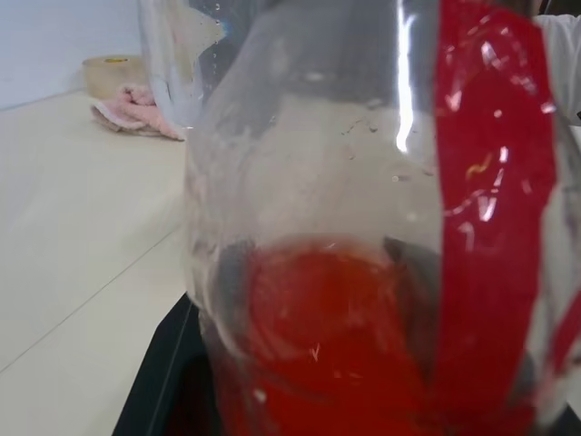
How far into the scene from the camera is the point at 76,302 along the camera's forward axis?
22.2 cm

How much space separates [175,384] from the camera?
0.06 meters

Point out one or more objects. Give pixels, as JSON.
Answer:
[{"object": "red drink", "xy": [337, 336]}]

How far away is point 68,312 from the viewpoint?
215 mm

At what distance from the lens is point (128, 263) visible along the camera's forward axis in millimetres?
250
